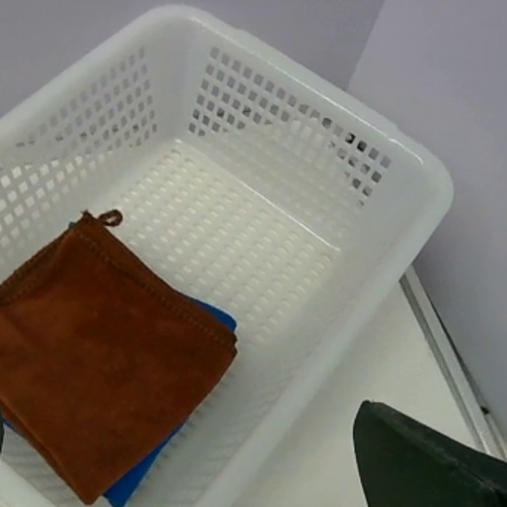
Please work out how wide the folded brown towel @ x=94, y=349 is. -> The true width of the folded brown towel @ x=94, y=349 is 15.3 centimetres.
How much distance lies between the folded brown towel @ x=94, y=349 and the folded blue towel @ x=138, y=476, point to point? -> The real-world distance between the folded brown towel @ x=94, y=349 and the folded blue towel @ x=138, y=476 is approximately 8.5 centimetres.
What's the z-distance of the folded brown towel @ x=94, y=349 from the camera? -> The depth of the folded brown towel @ x=94, y=349 is 37.8 centimetres.
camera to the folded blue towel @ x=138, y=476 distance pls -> Relative to the camera, the folded blue towel @ x=138, y=476 sits at a depth of 35.2 centimetres.
